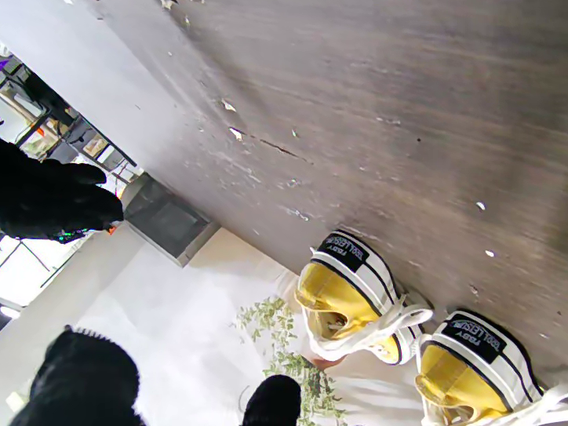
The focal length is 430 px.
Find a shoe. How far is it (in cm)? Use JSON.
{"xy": [363, 316], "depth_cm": 36.1}
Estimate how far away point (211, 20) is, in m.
0.20
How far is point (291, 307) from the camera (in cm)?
72.1
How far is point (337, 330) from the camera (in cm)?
37.7
